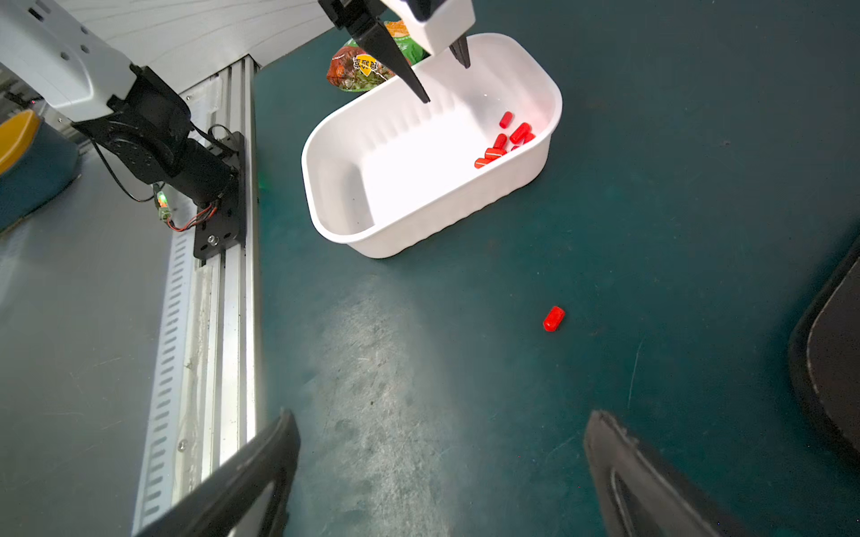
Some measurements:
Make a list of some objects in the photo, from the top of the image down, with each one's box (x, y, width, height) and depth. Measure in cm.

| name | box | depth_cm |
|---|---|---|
| white plastic tray | [302, 34, 260, 224] | 37.7 |
| red capsule | [543, 306, 22, 26] | 25.5 |

